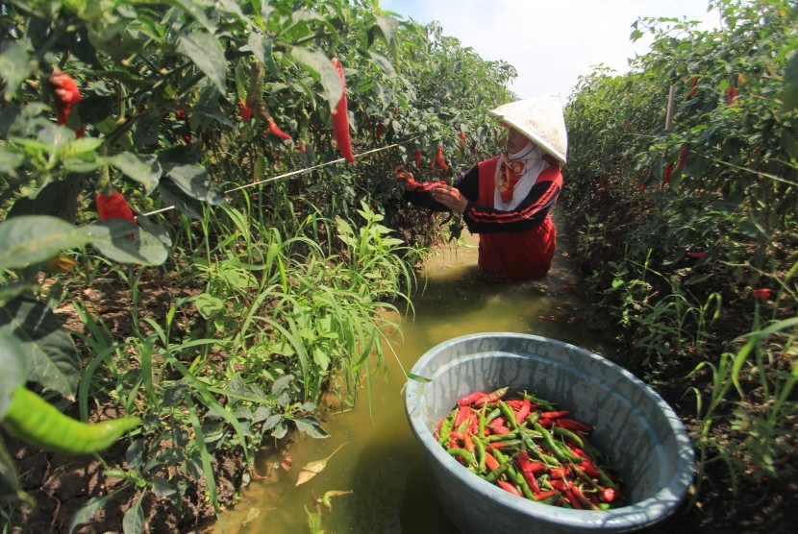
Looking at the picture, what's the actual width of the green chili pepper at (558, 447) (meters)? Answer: 0.017 m
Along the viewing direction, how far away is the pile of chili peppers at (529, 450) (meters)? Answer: 0.885 m
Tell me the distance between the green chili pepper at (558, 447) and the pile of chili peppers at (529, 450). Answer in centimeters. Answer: 5.3 cm
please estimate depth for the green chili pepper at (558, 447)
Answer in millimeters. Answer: 884 mm
